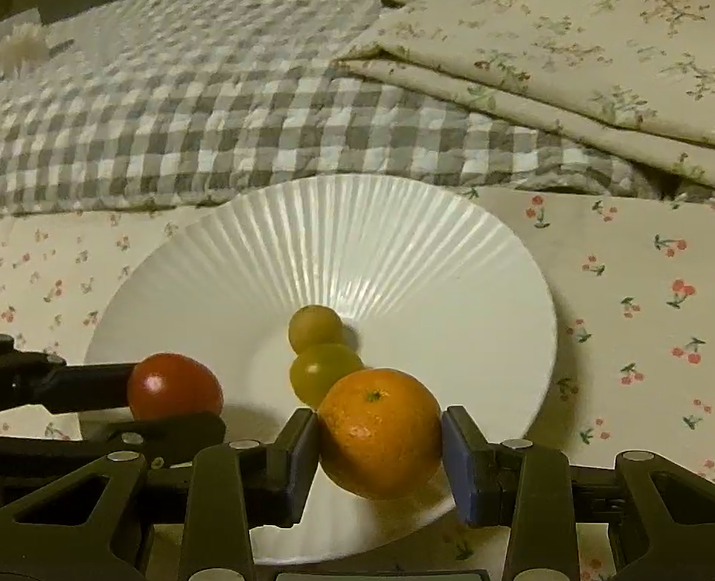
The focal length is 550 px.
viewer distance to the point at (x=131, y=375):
209 mm
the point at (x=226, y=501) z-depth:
77 mm
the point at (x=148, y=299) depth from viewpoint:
277 mm
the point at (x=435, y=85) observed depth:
343 mm
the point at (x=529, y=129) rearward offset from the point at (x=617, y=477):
240 mm
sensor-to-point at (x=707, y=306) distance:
233 mm
